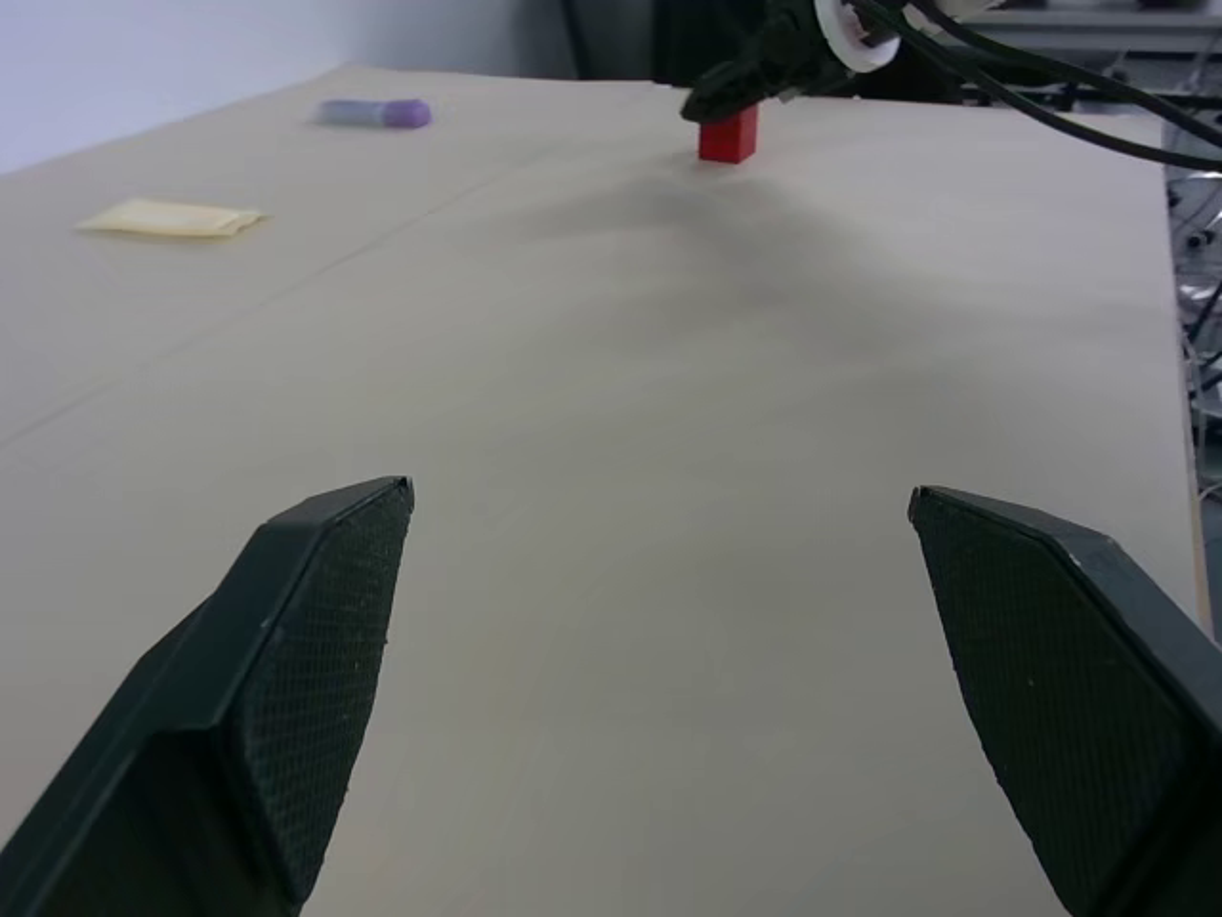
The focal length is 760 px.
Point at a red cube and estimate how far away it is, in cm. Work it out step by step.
Pixel: (726, 134)
Opposite edges: (699, 134), (757, 134)
Apparent size = 757 - 699 = 58 px
Physical size ≈ 4.1 cm
Depth = focal length × physical size / apparent size = 760 × 4.1 / 58 = 53.7 cm
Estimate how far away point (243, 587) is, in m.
0.07
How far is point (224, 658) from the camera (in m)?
0.06
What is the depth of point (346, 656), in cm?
7.7
